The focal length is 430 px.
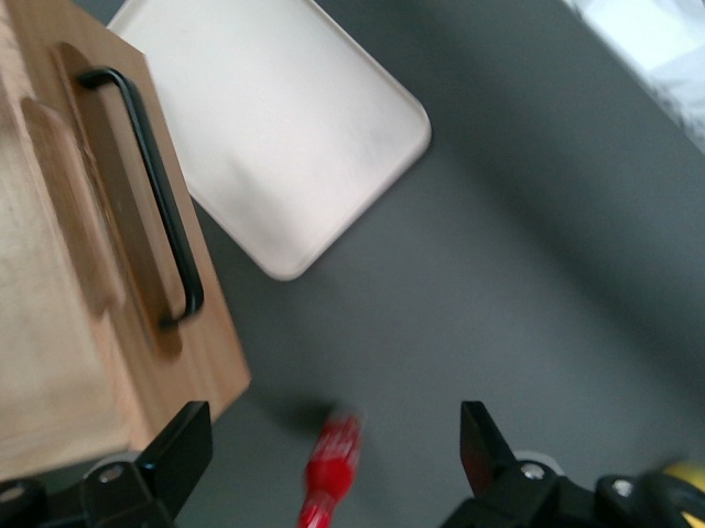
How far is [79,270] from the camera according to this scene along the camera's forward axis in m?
0.21

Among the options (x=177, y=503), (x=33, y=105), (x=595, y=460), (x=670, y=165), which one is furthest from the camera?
(x=595, y=460)

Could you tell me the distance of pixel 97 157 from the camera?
0.24 m

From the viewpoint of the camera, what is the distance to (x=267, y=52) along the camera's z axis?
511 mm

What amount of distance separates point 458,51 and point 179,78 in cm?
34.3

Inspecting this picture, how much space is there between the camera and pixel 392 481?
551 millimetres

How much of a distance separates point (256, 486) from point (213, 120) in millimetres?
490

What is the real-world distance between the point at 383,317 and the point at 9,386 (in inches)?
14.37

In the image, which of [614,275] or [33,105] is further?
[614,275]

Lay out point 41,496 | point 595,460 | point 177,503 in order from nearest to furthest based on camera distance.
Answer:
point 41,496 < point 177,503 < point 595,460

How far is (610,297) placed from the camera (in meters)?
0.49

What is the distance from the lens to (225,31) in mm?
514

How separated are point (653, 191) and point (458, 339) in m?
0.28

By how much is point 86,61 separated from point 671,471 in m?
0.69

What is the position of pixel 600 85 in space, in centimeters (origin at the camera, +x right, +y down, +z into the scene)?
(27.2, -20.1, 47.0)

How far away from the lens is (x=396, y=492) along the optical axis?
552mm

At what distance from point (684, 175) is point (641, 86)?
11.0 cm

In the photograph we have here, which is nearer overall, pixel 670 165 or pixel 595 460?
pixel 670 165

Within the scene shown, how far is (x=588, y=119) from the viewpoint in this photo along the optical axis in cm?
47.5

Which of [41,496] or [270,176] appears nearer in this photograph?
[41,496]

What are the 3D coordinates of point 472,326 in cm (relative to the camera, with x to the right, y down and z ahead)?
(13.9, 7.5, 51.7)

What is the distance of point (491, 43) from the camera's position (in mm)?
479

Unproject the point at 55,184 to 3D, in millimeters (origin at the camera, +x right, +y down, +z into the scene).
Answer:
(-151, -40, 210)
